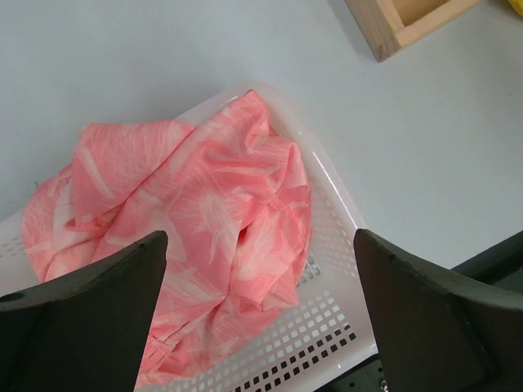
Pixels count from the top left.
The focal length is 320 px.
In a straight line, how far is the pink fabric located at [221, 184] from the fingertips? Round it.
roughly 14 cm
